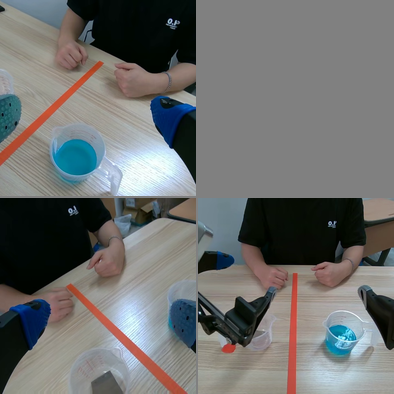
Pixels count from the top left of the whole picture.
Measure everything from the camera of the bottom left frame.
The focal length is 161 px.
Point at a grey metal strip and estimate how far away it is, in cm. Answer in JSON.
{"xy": [107, 384], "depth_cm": 30.0}
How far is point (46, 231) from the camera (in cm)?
49.9
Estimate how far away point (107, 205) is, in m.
1.595
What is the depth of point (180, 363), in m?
0.303
